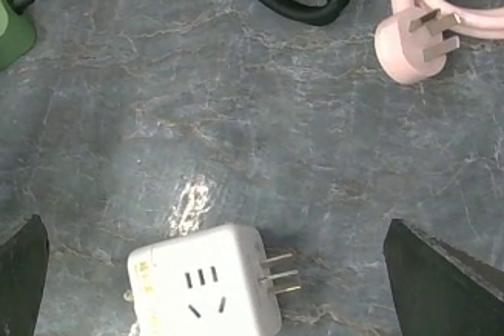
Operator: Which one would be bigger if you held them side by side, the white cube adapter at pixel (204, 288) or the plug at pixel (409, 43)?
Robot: The white cube adapter.
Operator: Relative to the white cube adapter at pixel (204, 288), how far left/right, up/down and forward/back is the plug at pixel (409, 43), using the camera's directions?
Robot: 10.0 centimeters to the right / 11.6 centimeters up / 1.9 centimeters forward.
